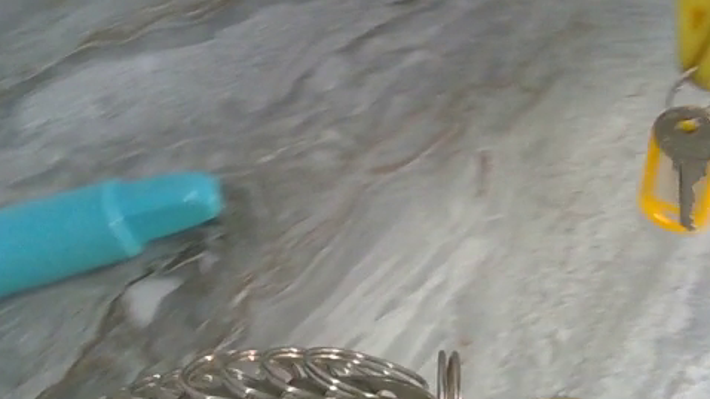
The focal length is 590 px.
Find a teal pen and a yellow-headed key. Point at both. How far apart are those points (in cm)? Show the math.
Teal pen: pixel (73, 236), depth ≈ 21.7 cm
Yellow-headed key: pixel (685, 172), depth ≈ 16.5 cm
Gap in the image plane ≈ 20.7 cm
Depth gap = 21.7 - 16.5 = 5.2 cm
Distance = √(gap in the image plane² + depth gap²) = √(20.7² + 5.2²) = 21.3 cm
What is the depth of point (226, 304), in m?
0.232
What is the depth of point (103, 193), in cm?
22.1
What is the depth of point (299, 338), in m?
0.225
